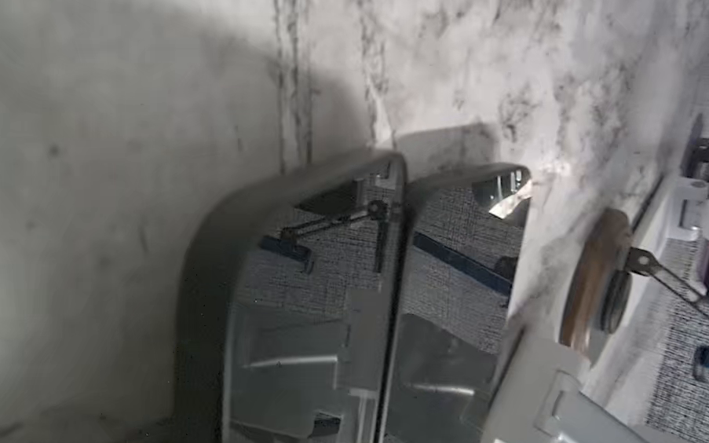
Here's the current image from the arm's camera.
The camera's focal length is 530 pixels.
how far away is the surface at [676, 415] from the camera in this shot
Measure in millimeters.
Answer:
871 millimeters
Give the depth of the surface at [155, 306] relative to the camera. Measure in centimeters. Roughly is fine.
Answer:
8 centimeters
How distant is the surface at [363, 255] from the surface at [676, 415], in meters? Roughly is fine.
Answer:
0.93 meters
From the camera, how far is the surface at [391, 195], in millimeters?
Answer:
108 millimeters
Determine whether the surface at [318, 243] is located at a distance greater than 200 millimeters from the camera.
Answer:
no
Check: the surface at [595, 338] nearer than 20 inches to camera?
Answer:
yes
